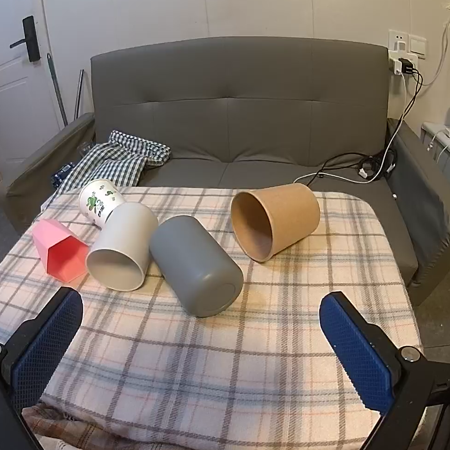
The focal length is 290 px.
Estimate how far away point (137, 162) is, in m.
0.926
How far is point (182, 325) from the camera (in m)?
0.282
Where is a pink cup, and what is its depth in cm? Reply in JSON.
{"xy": [59, 249], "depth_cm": 33.9}
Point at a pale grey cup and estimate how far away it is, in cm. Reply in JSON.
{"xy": [123, 251], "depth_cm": 29.3}
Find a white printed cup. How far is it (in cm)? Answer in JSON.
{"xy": [101, 201], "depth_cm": 39.0}
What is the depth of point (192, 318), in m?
0.289
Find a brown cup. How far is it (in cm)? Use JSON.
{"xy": [274, 218], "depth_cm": 30.3}
